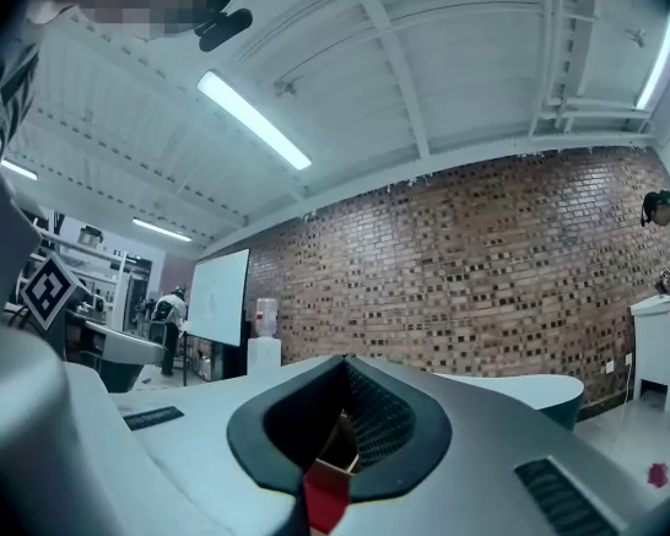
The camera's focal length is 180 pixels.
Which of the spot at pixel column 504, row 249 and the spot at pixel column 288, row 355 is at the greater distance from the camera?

The spot at pixel column 288, row 355

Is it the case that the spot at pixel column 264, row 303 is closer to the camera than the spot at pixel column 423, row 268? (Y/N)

N

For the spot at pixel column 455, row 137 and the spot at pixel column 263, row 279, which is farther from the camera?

The spot at pixel column 263, row 279

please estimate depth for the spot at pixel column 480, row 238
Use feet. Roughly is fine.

About 5 feet

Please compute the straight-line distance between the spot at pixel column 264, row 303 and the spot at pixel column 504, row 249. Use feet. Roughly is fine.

About 9 feet

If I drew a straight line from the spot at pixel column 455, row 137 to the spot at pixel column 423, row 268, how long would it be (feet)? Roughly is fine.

About 6 feet

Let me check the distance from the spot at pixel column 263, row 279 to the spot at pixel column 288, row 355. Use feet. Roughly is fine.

About 4 feet

